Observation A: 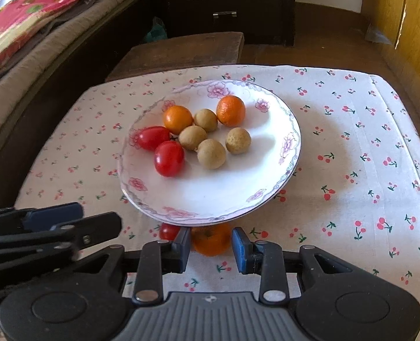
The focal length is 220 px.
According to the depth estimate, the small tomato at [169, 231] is 171 mm from the camera.
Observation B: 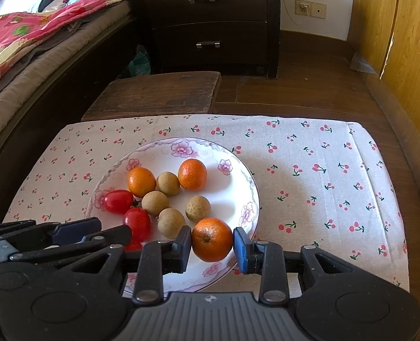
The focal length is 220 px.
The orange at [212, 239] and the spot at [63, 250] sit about 92 mm from each other.
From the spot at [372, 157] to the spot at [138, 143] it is 347 mm.
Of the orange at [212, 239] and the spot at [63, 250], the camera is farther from the orange at [212, 239].
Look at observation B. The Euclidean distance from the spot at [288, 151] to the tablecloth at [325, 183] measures 65 mm.
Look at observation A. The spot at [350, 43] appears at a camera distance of 764 mm.
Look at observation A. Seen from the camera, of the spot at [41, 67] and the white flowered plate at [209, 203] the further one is the spot at [41, 67].
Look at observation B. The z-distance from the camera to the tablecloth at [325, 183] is 232 mm.
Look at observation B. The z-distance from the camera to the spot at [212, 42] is 746 mm.
